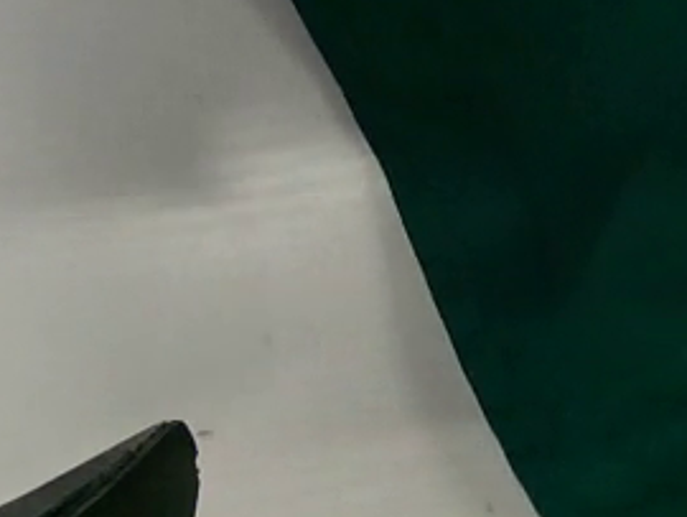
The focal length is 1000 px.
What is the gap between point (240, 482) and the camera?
0.22 meters

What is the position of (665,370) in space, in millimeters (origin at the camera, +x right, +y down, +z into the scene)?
(70, 24, 209)

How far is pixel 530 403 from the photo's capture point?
0.702 ft

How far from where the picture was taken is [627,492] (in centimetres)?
22.7

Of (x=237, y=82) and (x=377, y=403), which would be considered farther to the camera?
(x=377, y=403)

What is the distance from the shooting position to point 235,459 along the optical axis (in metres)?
0.22

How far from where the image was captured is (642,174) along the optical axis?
18.7 cm

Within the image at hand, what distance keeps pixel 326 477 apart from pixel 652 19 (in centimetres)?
12.0

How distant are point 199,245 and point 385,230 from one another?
35mm

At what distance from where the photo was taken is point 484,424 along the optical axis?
0.720 ft

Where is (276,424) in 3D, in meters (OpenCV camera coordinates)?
(-0.014, 0.036, 0.216)

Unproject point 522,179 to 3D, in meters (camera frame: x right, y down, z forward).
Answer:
(0.034, -0.015, 0.188)

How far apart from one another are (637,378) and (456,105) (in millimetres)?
74

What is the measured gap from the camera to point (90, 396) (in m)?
0.21

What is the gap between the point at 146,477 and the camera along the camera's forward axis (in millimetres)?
130

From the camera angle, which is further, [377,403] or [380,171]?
[377,403]

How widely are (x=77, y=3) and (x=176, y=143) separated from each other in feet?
0.09

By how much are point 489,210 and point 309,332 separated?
0.146 feet

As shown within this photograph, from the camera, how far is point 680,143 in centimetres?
18.4

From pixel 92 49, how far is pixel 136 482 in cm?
8.1
